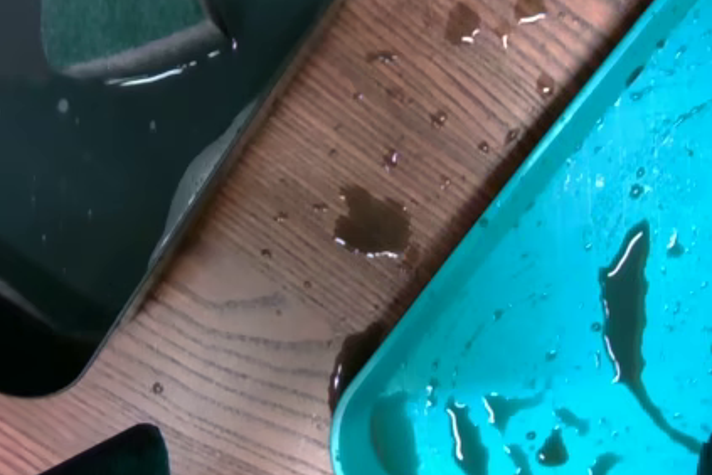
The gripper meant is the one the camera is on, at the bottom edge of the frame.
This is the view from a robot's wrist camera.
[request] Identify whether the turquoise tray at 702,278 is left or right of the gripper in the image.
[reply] right
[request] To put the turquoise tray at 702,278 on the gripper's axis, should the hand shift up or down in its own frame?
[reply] down
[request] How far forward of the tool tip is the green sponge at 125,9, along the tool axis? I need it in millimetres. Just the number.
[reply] 115
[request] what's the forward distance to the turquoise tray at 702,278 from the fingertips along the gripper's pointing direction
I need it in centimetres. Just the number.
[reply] 11.6
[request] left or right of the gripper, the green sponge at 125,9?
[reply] left
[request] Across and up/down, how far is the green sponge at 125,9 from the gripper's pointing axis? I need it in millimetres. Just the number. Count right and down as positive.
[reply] [-95, -69]
